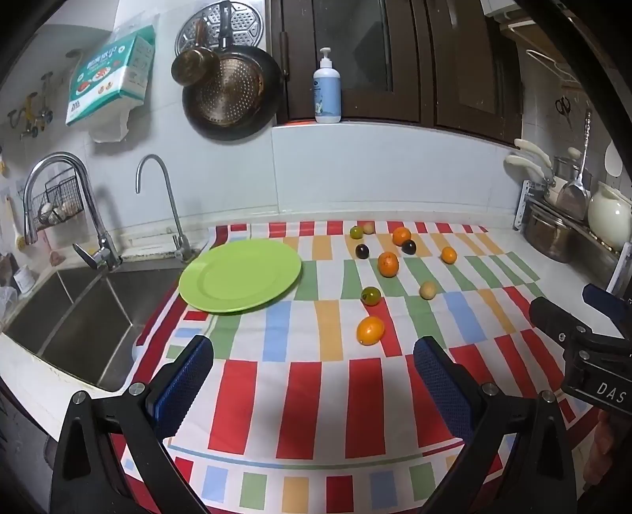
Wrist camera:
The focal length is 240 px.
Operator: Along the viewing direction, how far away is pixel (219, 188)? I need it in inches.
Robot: Approx. 21.1 inches.
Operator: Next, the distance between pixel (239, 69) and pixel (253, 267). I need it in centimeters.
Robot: Approx. 40.9 centimeters.
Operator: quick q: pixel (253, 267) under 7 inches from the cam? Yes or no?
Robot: No.
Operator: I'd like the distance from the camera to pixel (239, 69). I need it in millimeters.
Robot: Approx. 347 millimeters.
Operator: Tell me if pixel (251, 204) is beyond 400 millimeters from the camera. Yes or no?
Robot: Yes.
